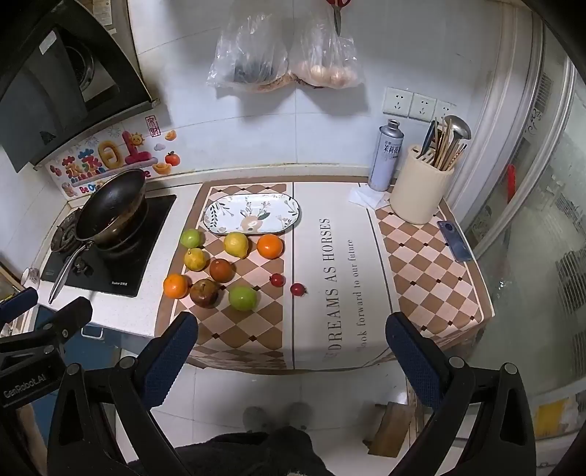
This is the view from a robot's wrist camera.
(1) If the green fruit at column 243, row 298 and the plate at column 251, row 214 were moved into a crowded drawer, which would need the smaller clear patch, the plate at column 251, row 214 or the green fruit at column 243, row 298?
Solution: The green fruit
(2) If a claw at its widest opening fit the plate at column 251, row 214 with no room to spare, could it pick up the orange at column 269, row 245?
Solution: Yes
